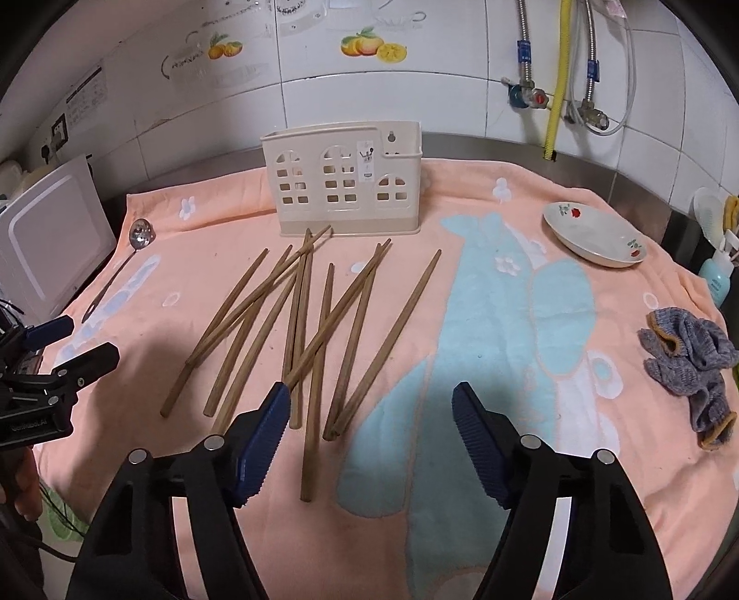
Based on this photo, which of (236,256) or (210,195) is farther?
(210,195)

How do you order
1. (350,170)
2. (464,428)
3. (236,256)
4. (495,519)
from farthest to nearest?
(236,256) > (350,170) > (495,519) > (464,428)

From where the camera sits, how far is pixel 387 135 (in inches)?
12.49

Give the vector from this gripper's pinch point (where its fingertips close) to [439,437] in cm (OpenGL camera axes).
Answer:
(4.5, -4.4, -3.9)

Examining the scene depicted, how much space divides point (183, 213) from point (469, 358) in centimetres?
52.9

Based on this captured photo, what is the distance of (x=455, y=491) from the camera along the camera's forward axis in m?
0.14

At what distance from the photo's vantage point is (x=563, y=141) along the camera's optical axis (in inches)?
14.00

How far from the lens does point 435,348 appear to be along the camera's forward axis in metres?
0.22

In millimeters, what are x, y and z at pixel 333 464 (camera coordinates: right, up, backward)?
(-22, -94, -159)

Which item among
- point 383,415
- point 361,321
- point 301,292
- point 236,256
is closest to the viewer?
point 383,415

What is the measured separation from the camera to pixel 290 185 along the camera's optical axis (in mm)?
320

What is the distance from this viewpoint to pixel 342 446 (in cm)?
16.8

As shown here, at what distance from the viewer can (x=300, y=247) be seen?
0.35 meters

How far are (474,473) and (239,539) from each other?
0.15 meters

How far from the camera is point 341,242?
35.0 centimetres

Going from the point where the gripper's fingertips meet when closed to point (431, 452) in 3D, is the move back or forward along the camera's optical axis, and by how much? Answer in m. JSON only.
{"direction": "forward", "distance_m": 0.032}

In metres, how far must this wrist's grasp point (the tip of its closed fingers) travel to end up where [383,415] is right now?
0.06

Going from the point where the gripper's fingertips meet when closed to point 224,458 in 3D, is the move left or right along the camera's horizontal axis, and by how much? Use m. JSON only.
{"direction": "left", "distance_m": 0.042}

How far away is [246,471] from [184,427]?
0.519ft

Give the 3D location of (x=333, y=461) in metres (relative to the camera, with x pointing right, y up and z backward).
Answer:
(-0.022, -0.092, -0.160)

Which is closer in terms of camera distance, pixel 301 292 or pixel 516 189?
pixel 301 292

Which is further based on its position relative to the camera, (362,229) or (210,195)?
(210,195)

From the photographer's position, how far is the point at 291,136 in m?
0.27

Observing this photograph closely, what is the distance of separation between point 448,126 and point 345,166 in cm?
22.1

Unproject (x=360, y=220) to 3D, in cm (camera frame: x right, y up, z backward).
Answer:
(-0.9, 11.8, -34.6)

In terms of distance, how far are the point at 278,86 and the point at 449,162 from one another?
1.001 ft

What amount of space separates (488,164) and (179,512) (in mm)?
562
